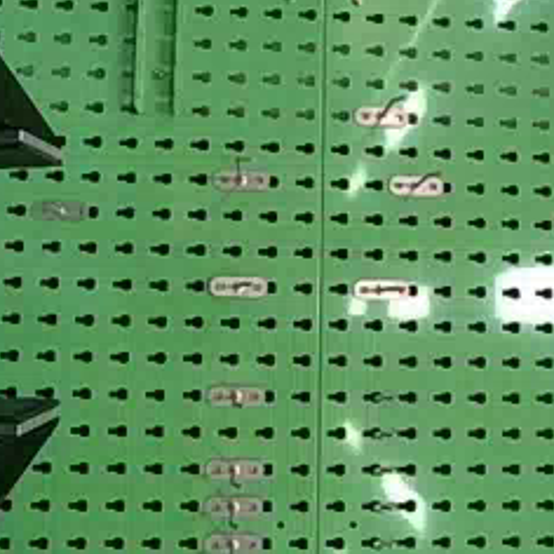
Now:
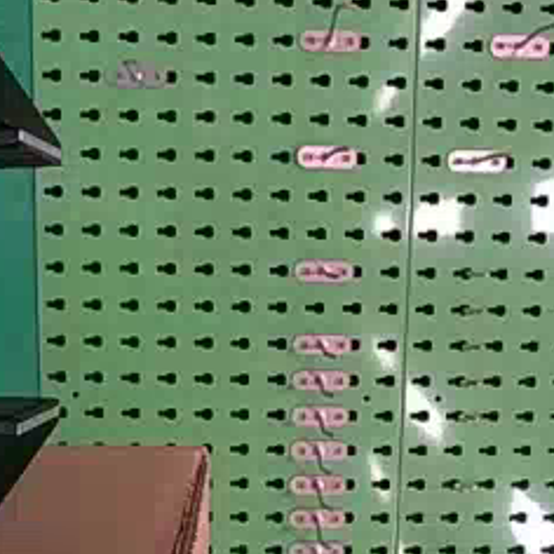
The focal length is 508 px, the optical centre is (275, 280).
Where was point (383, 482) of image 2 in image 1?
out of view
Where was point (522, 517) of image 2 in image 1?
out of view
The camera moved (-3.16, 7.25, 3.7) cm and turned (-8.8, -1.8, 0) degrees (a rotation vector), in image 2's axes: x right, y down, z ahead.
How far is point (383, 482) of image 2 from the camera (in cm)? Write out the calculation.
In image 1: out of view, so can't triangulate
Depth by eye ≈ 80.6 cm
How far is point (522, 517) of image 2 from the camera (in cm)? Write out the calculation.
In image 1: out of view, so can't triangulate
Depth by eye ≈ 81.4 cm
